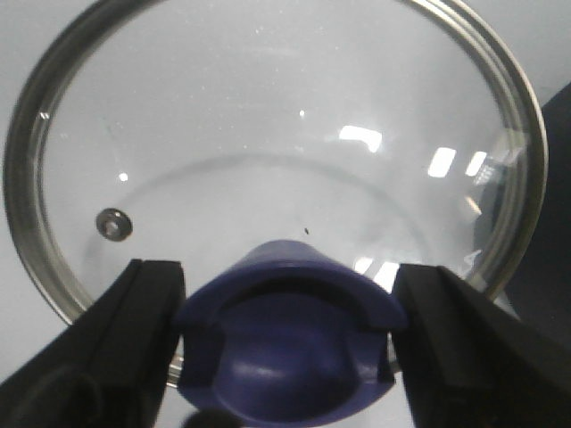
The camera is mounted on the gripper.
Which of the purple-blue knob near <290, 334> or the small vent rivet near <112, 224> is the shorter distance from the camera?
The purple-blue knob.

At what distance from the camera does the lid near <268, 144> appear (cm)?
20.7 centimetres.

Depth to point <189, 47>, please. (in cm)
19.6 centimetres.

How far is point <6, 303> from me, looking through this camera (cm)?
20.7 centimetres.

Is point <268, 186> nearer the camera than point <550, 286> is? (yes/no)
No.

